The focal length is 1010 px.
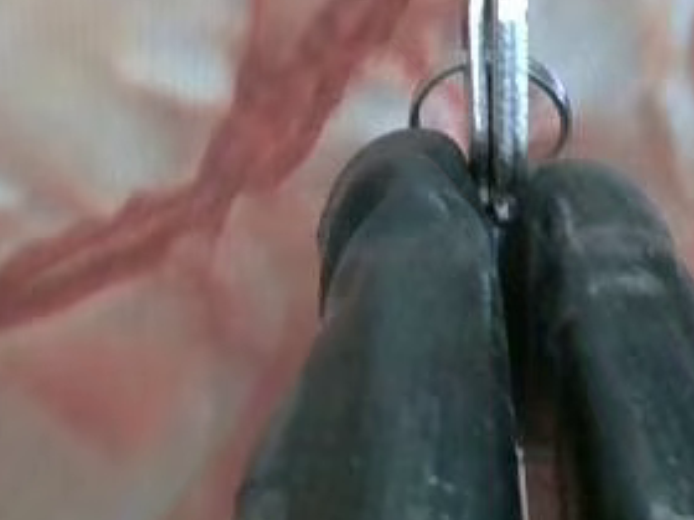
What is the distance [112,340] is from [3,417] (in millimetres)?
18

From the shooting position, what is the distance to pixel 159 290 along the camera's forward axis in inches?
5.88

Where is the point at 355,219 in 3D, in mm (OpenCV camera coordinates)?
(1, -4, 83)

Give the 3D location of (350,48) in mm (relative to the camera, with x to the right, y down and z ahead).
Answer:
(0, -32, 145)

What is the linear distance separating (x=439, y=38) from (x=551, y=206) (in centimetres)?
7.5

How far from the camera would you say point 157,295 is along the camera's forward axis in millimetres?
149

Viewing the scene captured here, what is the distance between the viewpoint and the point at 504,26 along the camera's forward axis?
11.9 cm

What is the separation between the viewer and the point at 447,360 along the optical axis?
0.062 metres

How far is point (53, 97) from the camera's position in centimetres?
13.0

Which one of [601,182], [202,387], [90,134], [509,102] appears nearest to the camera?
[601,182]

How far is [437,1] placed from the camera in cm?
14.8

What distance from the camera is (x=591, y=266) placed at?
72 mm

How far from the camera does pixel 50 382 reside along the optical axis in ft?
0.485

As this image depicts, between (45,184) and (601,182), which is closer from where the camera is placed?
(601,182)

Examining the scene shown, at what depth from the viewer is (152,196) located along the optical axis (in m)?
0.143

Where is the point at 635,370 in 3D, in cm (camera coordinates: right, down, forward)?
(1.8, 0.7, 6.2)

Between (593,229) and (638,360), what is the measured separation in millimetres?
16

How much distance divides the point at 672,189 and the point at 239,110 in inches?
3.51

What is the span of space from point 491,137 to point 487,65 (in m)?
0.012

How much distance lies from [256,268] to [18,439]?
1.66 inches

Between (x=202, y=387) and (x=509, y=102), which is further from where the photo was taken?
(x=202, y=387)

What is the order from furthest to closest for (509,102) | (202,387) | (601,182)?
(202,387), (509,102), (601,182)

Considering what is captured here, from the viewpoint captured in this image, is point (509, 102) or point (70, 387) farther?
point (70, 387)
